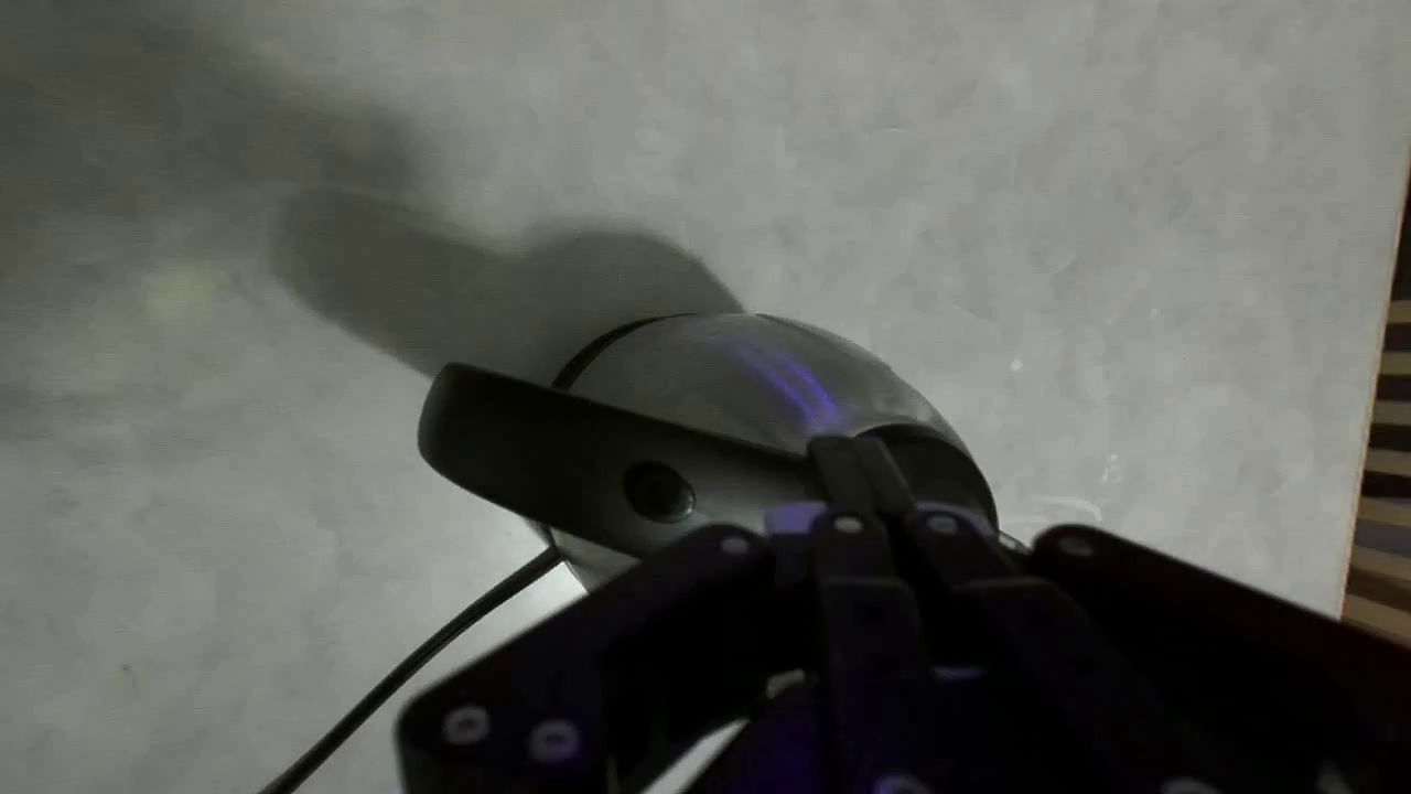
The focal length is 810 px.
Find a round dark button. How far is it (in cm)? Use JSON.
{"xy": [660, 493], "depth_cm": 21.2}
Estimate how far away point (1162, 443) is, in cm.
58.1
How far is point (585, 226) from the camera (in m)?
0.43
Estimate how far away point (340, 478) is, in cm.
39.5
